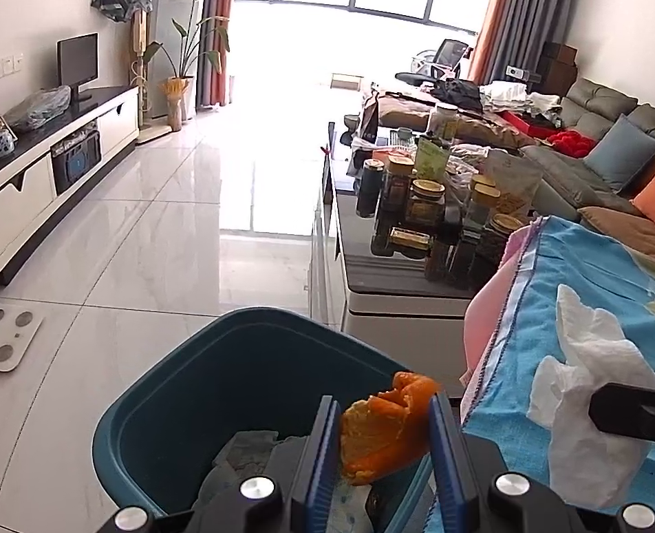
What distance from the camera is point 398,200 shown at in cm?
108.1

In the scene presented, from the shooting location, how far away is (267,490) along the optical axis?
7.5 cm

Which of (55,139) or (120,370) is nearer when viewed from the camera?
(120,370)

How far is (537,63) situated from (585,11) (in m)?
0.704

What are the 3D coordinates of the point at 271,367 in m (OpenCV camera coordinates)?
(-0.047, 0.081, 0.339)

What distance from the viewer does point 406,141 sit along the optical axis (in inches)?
63.26

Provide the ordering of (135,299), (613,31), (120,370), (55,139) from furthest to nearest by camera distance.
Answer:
1. (613,31)
2. (55,139)
3. (135,299)
4. (120,370)

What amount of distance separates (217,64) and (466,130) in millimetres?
2126

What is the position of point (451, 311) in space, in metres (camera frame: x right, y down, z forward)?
(0.257, 0.093, 0.857)

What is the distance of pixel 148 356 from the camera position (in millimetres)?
1123

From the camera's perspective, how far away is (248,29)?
4.175 metres

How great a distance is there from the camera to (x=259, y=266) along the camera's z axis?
1571 millimetres

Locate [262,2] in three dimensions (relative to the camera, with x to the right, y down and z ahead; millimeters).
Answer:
(-819, -2961, 4068)

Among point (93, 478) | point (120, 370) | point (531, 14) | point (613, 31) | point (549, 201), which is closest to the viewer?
point (93, 478)

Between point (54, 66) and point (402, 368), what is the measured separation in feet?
8.156

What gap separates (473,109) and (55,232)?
256.6cm

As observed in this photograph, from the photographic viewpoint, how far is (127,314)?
1.257 m

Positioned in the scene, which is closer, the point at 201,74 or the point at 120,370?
the point at 120,370

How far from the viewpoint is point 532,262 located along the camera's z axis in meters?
0.339

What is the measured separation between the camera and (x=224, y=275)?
1504 millimetres

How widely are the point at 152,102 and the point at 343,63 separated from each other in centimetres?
248.5

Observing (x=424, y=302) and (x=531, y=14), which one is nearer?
(x=424, y=302)

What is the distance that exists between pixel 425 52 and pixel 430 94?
1758 millimetres
